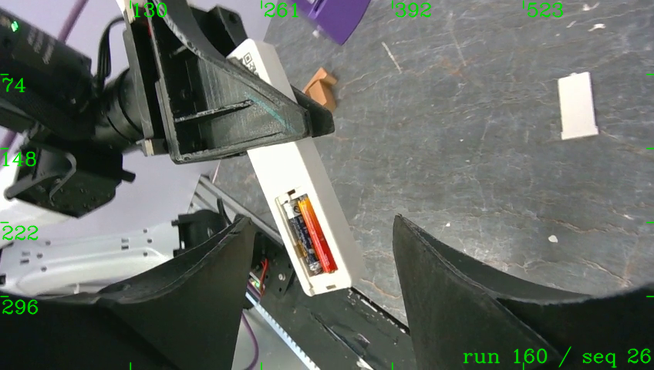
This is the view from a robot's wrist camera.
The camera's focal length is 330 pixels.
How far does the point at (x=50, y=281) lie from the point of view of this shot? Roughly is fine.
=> 40 cm.
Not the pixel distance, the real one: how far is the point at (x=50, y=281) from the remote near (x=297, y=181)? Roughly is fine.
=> They're about 40 cm apart.
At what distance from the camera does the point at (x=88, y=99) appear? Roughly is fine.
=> The point at (x=88, y=99) sits about 23 cm away.
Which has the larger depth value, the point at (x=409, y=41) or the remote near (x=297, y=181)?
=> I think the point at (x=409, y=41).
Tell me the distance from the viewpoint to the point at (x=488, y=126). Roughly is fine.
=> 36 cm or so.
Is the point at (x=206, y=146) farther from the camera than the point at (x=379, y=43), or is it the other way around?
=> The more distant is the point at (x=379, y=43).
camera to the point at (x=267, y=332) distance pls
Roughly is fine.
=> The camera is 52 cm from the point at (x=267, y=332).
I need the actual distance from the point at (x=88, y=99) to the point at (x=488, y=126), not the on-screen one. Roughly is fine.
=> roughly 37 cm
